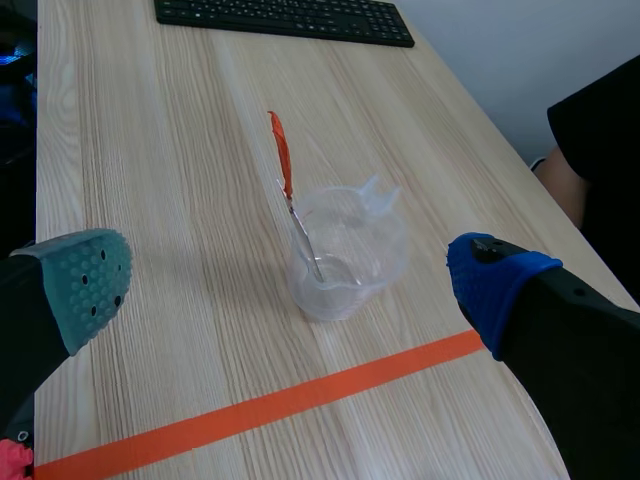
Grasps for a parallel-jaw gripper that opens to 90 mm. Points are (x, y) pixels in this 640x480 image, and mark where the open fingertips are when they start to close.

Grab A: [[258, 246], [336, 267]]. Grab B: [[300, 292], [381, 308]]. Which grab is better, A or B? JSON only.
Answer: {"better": "A", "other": "off_balance"}

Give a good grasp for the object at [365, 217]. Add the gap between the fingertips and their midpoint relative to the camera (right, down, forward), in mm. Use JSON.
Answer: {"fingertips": [[264, 244], [329, 261]], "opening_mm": 52, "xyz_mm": [-22, 12, 308]}

